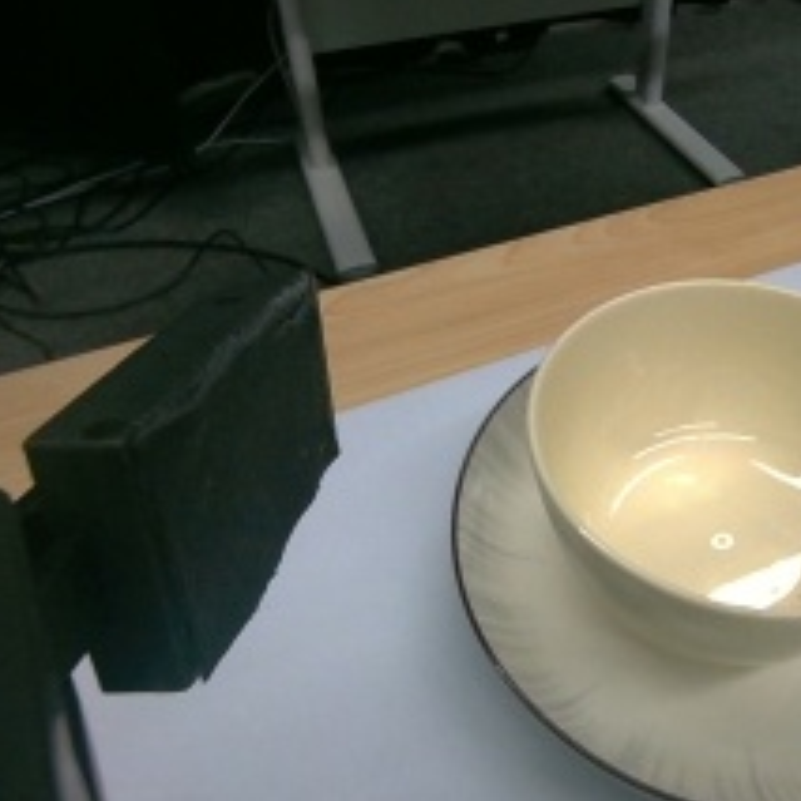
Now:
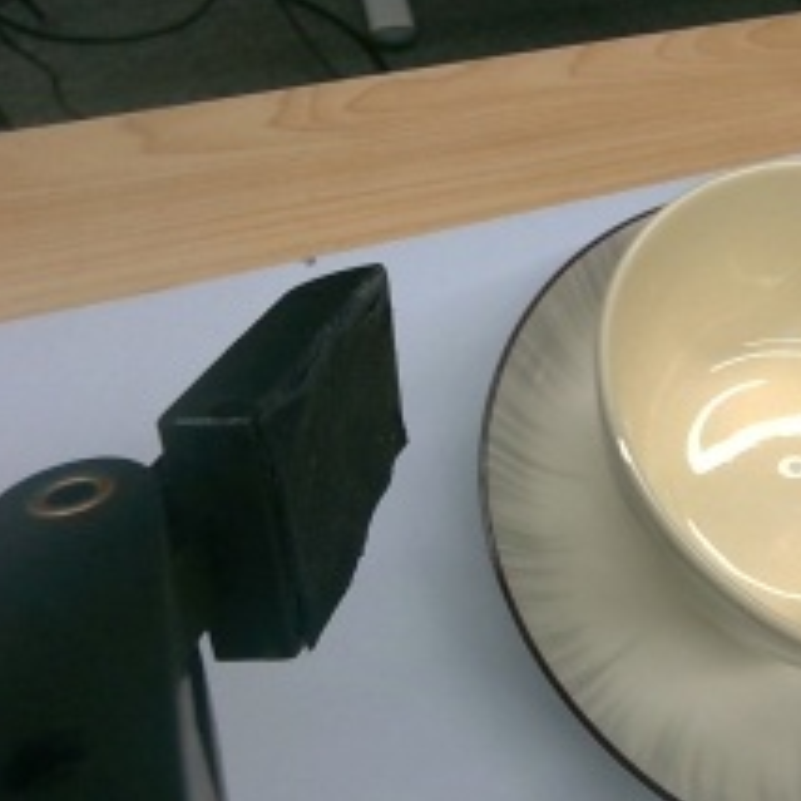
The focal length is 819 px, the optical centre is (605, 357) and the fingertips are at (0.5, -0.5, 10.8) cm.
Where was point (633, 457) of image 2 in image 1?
[575, 514]
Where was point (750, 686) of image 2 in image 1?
[698, 706]
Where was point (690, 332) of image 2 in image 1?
[608, 427]
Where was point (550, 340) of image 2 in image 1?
[500, 449]
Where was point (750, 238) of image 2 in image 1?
[644, 344]
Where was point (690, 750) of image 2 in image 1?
[652, 757]
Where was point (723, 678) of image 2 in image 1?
[675, 703]
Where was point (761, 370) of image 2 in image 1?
[673, 451]
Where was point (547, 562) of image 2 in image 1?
[516, 624]
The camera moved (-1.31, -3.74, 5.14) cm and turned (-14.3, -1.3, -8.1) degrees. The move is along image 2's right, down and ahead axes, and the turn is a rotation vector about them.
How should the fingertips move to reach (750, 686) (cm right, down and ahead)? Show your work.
Same point in image 1: (698, 706)
Lens distortion: small
Without the rotation = (698, 706) rotated by (14.3, 1.3, 8.1) degrees = (677, 495)
Shift in y = 495 - 686 = -191 px
Pixels from centre = 495 - 357 = 138 px
Depth = (focal length × move down - pixels from centre × move ahead) / shift = (819 × (-3.74) - 138 × 5.14) / (-191) = (-3063.06 - 709.32) / (-191) = -3772.38 / (-191) = 19.8 cm
Right of the camera = (x - centre x) × depth / focal length = (750 - 605) × 19.8 / 819 = 3.5 cm
Down from the camera = (y - centre y) × depth / focal length = (686 - 357) × 19.8 / 819 = 8.0 cm
Offset = (right, down, depth) - fingertips = (3.5, 8.0, 19.8) - (0.5, -0.5, 10.8) = (3.0, 8.5, 9.0) cm
Between the fingers? no
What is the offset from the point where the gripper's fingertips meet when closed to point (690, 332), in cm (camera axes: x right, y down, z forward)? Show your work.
Same point in image 1: (608, 427)
Lens distortion: small
Without the rotation = (608, 427) rotated by (14.3, 1.3, 8.1) degrees = (631, 223)
Shift in y = 223 - 332 = -109 px
Pixels from centre = 223 - 357 = -134 px
Depth = (focal length × move down - pixels from centre × move ahead) / shift = (819 × (-3.74) - (-134) × 5.14) / (-109) = (-3063.06 - (-688.76)) / (-109) = -2374.3 / (-109) = 21.8 cm
Right of the camera = (x - centre x) × depth / focal length = (690 - 605) × 21.8 / 819 = 2.3 cm
Down from the camera = (y - centre y) × depth / focal length = (332 - 357) × 21.8 / 819 = -0.7 cm
Offset = (right, down, depth) - fingertips = (2.3, -0.7, 21.8) - (0.5, -0.5, 10.8) = (1.8, -0.2, 11.0) cm
Between the fingers? no
